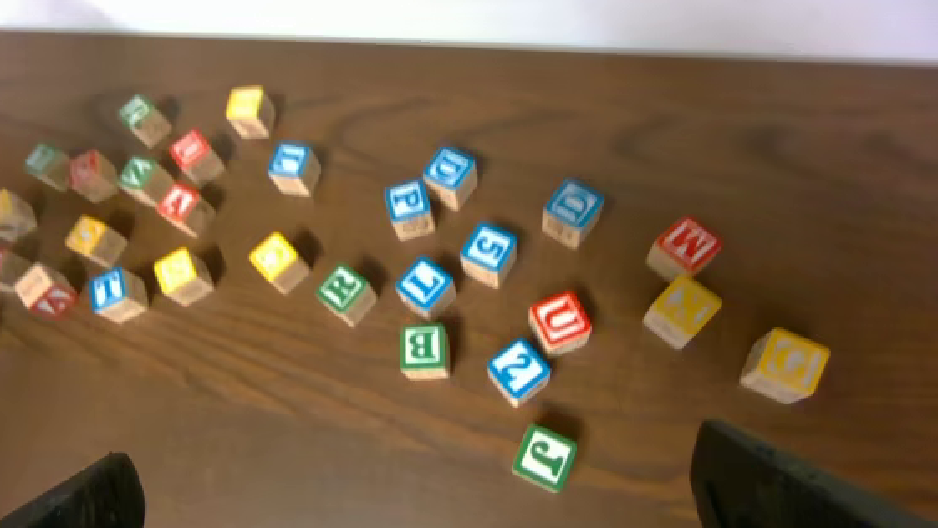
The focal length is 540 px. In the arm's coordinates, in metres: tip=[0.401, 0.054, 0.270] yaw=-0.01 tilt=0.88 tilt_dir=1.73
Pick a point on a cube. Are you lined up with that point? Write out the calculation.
Cube: at (688, 246)
Spot straight below the gripper: (483, 521)
Gap right in the image ≈ 0.142 m
Gap up in the image ≈ 0.162 m
Image right, in the arm's axes = (cos(yaw), sin(yaw)) = (cos(-0.01), sin(-0.01)) = (1.000, -0.010)
Image up, in the arm's axes = (-sin(yaw), cos(yaw)) = (0.010, 1.000)
Move = gap right · image right + gap up · image up = 0.142 · (1.000, -0.010) + 0.162 · (0.010, 1.000) = (0.144, 0.161) m
Goal = tip + move = (0.401, 0.054) + (0.144, 0.161) = (0.545, 0.215) m
Distance to move = √(0.144² + 0.161²) = 0.216 m
Lined up (within 0.02 m)? 0.216 ≥ 0.02, so no
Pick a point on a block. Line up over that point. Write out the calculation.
Block: at (788, 356)
Spot straight below the gripper: (483, 521)
Gap right in the image ≈ 0.183 m
Gap up in the image ≈ 0.088 m
Image right, in the arm's axes = (cos(yaw), sin(yaw)) = (cos(-0.01), sin(-0.01)) = (1.000, -0.010)
Image up, in the arm's axes = (-sin(yaw), cos(yaw)) = (0.010, 1.000)
Move = gap right · image right + gap up · image up = 0.183 · (1.000, -0.010) + 0.088 · (0.010, 1.000) = (0.184, 0.086) m
Goal = tip + move = (0.401, 0.054) + (0.184, 0.086) = (0.585, 0.140) m
Distance to move = √(0.184² + 0.086²) = 0.203 m
Lined up before moving (within 0.02 m)? 0.203 ≥ 0.02, so no
